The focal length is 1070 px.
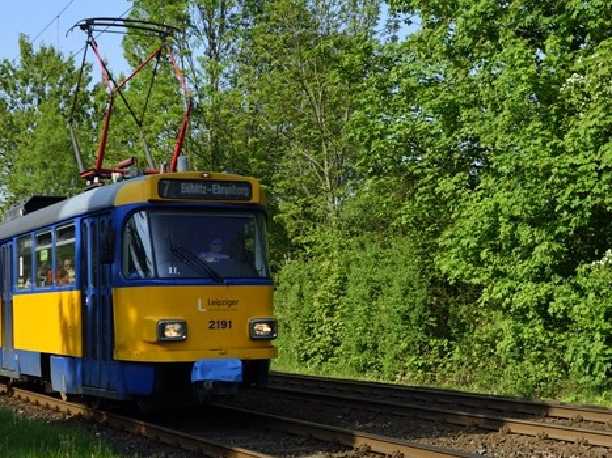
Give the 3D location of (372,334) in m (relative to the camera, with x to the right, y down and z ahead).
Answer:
(1.55, 2.44, 24.66)

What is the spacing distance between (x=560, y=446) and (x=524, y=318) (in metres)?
8.00

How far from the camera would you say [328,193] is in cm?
3331

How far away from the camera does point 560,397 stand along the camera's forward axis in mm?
18429

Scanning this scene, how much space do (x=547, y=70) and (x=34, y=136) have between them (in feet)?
120

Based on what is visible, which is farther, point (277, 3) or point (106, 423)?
point (277, 3)

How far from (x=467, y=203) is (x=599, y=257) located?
269cm

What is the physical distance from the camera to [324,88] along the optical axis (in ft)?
109

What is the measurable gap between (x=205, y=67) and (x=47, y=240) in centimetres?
2487

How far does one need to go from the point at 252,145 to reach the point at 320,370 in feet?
42.3

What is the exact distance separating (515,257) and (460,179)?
2.18m

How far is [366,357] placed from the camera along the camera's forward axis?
981 inches

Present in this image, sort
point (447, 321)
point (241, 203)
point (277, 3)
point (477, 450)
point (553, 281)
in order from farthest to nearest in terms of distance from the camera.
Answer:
1. point (277, 3)
2. point (447, 321)
3. point (553, 281)
4. point (241, 203)
5. point (477, 450)

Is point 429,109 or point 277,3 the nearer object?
point 429,109

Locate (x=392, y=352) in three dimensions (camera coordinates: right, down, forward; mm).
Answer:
(1903, 2723, 23400)

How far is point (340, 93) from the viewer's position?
31599 mm

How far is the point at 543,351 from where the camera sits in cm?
1909

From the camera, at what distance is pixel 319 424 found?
13.8m

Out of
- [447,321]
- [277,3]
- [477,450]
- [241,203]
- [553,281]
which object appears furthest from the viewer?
[277,3]

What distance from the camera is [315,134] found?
3351 centimetres

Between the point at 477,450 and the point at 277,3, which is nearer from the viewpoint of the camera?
the point at 477,450

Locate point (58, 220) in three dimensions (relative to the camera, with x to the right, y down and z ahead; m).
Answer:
(-3.67, -0.12, 15.99)

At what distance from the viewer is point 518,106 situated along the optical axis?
19086 mm
